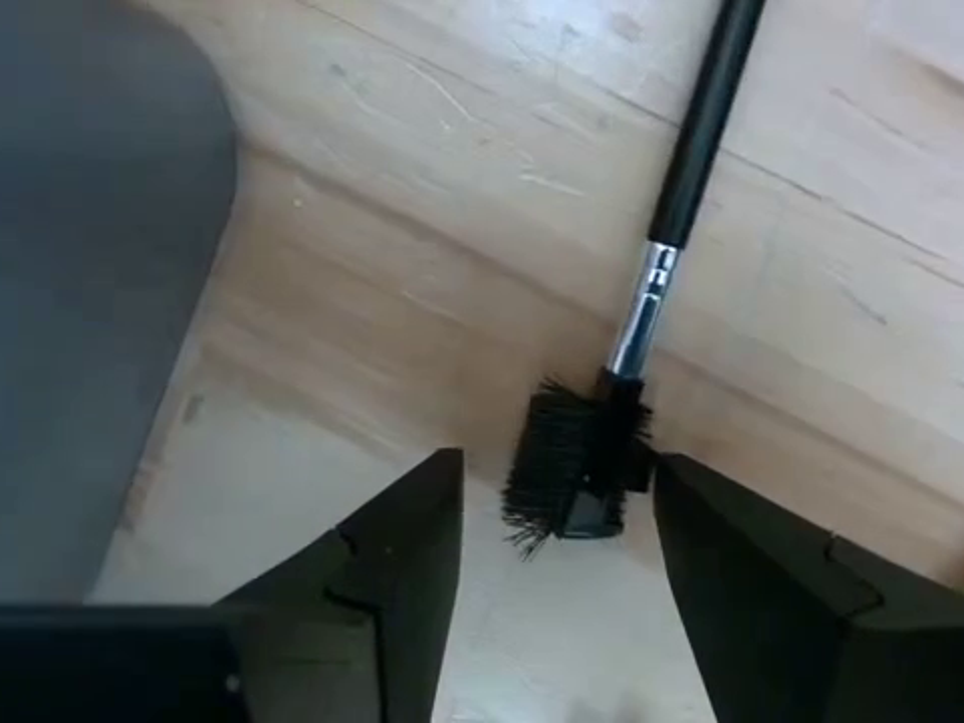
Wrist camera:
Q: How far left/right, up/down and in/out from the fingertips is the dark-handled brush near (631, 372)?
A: 10 mm right, then 18 mm up, then 1 mm forward
